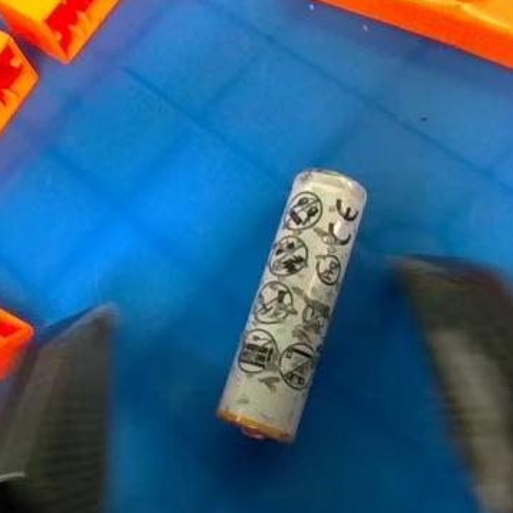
width across the battery - 0.013 m.
length of the battery - 0.050 m.
